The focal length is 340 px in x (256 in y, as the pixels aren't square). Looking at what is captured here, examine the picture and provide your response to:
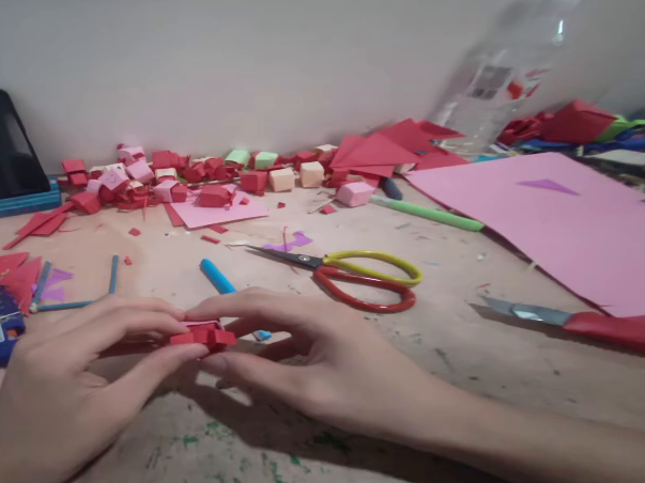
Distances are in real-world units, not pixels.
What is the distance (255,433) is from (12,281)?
0.279 m

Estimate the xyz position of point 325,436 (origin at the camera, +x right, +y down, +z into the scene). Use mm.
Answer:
(3, 164, 218)

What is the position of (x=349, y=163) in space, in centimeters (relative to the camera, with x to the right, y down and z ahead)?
(2.7, -13.7, 51.1)

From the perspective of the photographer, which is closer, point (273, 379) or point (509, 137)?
point (273, 379)

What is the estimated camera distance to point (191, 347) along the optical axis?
17.3cm

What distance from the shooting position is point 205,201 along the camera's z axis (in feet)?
1.325

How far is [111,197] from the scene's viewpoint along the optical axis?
37.5 cm

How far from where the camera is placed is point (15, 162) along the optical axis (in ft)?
1.107

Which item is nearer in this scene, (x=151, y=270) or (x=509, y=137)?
(x=151, y=270)

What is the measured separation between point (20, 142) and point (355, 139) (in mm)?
444

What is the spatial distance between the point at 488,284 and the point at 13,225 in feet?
1.708

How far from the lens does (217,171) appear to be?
0.460 m

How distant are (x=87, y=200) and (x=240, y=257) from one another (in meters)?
0.224

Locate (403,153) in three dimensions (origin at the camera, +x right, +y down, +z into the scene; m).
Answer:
(0.097, -0.157, 0.554)

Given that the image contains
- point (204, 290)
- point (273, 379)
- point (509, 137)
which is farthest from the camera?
point (509, 137)

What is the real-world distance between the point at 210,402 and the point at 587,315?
297 millimetres

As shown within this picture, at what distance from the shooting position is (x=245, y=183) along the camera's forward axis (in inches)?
17.74

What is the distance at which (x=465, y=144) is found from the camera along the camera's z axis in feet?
1.917

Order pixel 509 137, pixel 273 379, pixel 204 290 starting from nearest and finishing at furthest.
pixel 273 379 < pixel 204 290 < pixel 509 137

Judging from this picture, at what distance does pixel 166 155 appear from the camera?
1.451 ft

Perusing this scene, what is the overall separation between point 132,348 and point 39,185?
36.6 cm

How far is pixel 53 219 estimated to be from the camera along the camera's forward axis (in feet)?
1.111
